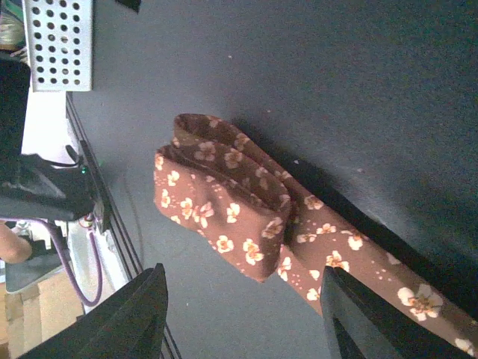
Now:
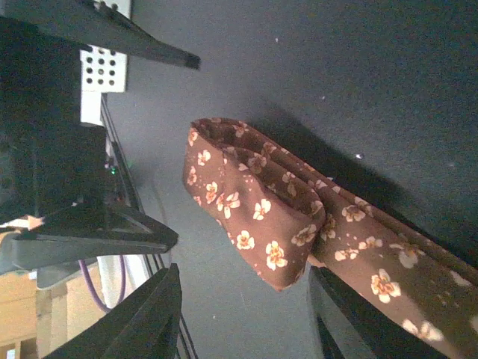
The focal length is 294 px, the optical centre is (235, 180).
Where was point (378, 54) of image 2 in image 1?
[315, 62]
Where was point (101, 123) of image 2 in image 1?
[67, 122]
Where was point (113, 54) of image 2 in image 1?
[77, 53]
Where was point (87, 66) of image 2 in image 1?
[50, 67]
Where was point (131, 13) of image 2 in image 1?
[93, 10]
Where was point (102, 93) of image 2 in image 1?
[68, 92]
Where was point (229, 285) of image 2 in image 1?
[202, 272]
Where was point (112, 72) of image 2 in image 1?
[77, 72]
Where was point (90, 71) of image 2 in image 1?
[54, 71]
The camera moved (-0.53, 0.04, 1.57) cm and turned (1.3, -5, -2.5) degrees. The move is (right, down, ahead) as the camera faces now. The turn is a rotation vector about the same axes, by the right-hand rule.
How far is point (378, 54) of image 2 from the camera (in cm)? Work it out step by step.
Same point in image 1: (315, 62)
Lens distortion: small
Corrected for the turn = (315, 62) rotated by (-1.3, 5, 2.5) degrees = (348, 71)
Disparity in x = 348 - 378 = -30 px
Pixels from centre = 348 - 235 = 113 px
Depth = (focal length * move right - pixels from centre * move ahead) / disparity = (294 * (-0.53) - 113 * 1.57) / (-30) = (-155.82 - 177.41) / (-30) = -333.23 / (-30) = 11.1 cm
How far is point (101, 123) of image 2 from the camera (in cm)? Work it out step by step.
Same point in image 1: (67, 122)
Lens distortion: small
Corrected for the turn = (67, 122) rotated by (-1.3, 5, 2.5) degrees = (102, 125)
Disparity in y = 125 - 123 = 2 px, too small to triangulate
Depth by eye ≈ 72.7 cm
